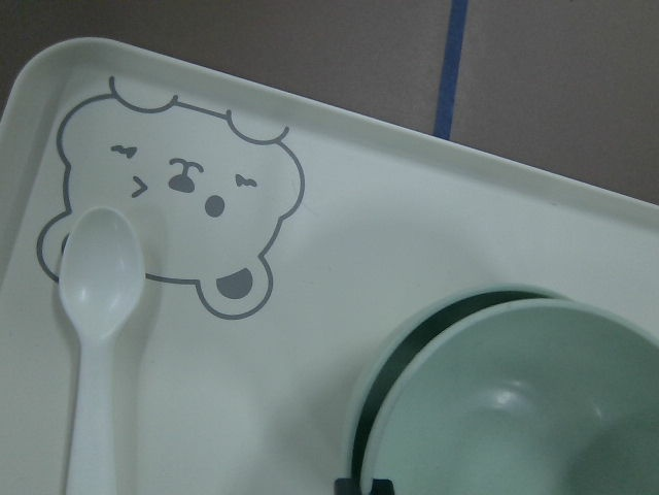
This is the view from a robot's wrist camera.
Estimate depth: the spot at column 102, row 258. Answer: 8.0in
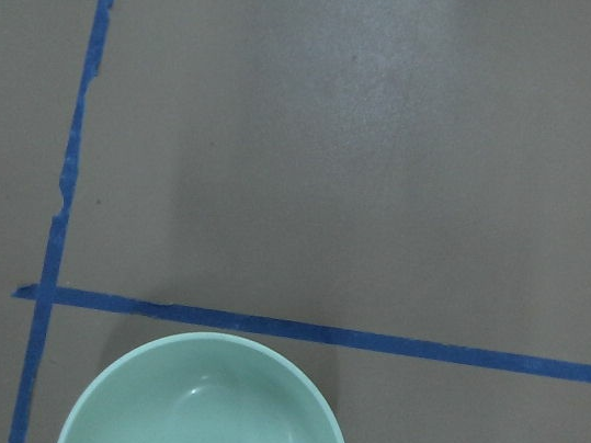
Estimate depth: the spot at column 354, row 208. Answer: 11.4in
